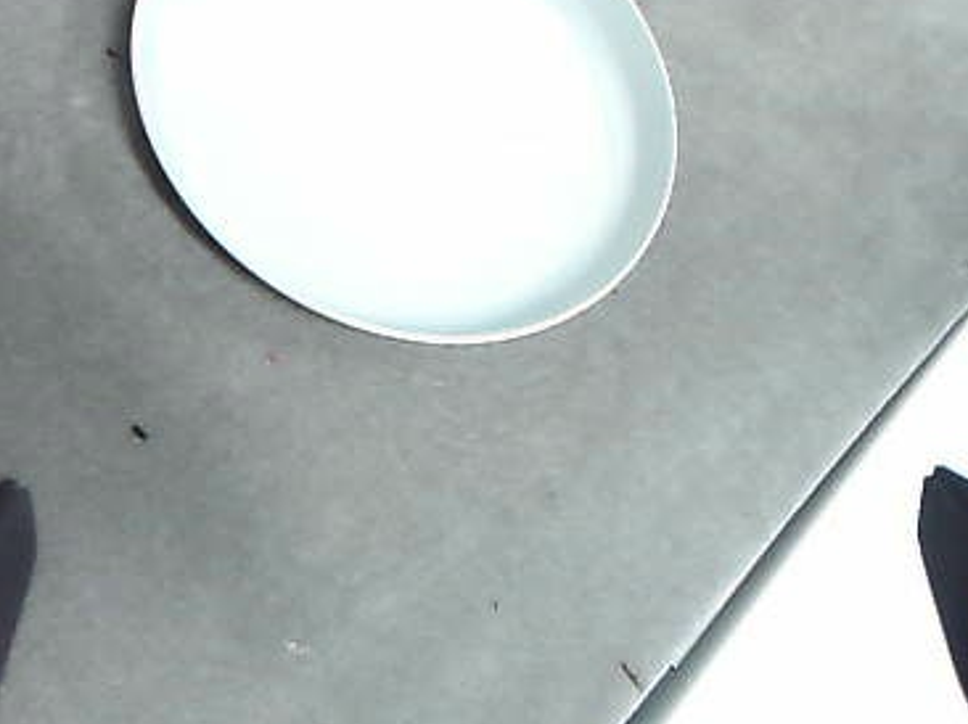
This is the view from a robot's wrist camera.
fingertip plane to the plate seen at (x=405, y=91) (cm): 29.5
lateral correction for the plate: left
